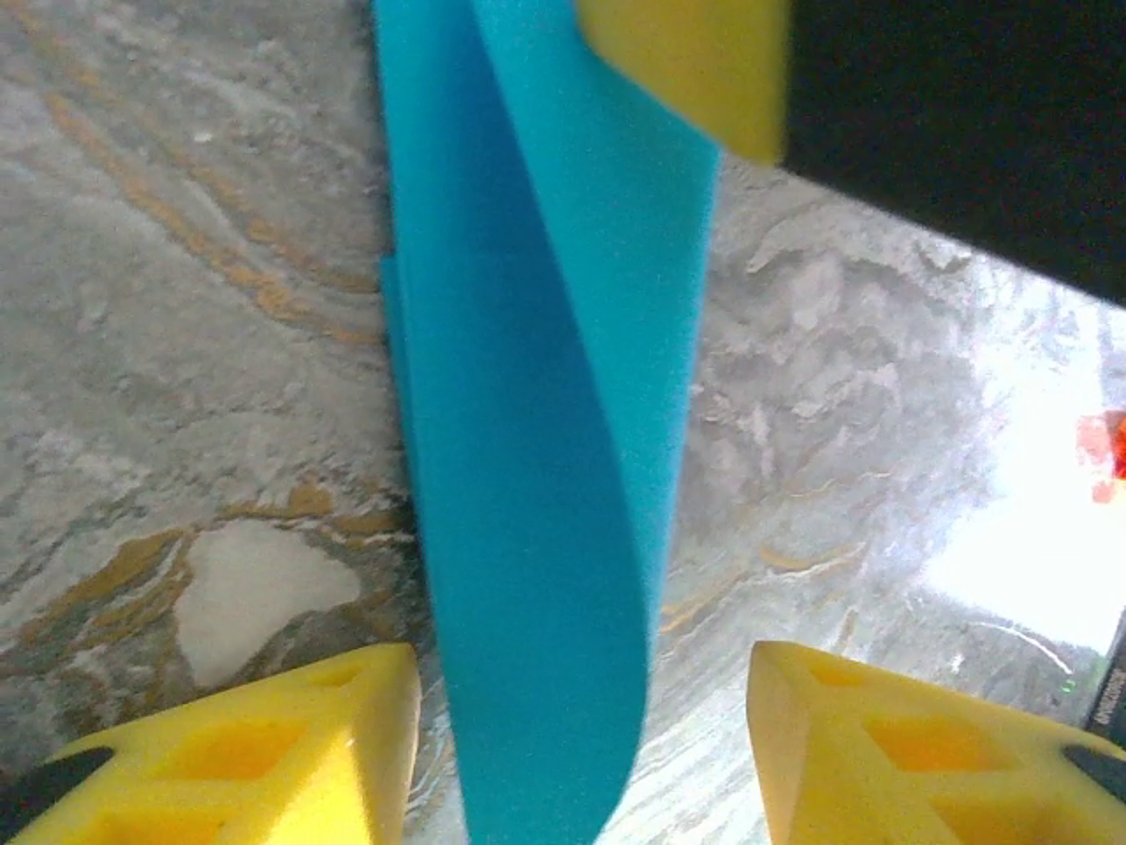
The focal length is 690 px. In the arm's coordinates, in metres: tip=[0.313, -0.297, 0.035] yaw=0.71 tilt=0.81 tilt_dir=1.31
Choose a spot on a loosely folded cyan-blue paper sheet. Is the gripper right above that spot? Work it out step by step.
Loosely folded cyan-blue paper sheet: pixel (528, 440)
Where the gripper would land: (565, 676)
Offset right in the image ~ -0.006 m
Offset up in the image ~ 0.033 m
Image right, in the arm's axes = (cos(yaw), sin(yaw)) = (cos(0.71), sin(0.71)) = (0.758, 0.652)
Image up, in the arm's axes = (-sin(yaw), cos(yaw)) = (-0.652, 0.758)
Move = offset right * image right + offset up * image up = -0.006 * (0.758, 0.652) + 0.033 * (-0.652, 0.758) = (-0.026, 0.021) m
New position = tip + move = (0.313, -0.297) + (-0.026, 0.021) = (0.287, -0.276) m
Distance to move = sqrt((-0.026)**2 + 0.021**2) = 0.033 m
Lined up (within 0.02 m)? 0.033 >= 0.02, so no
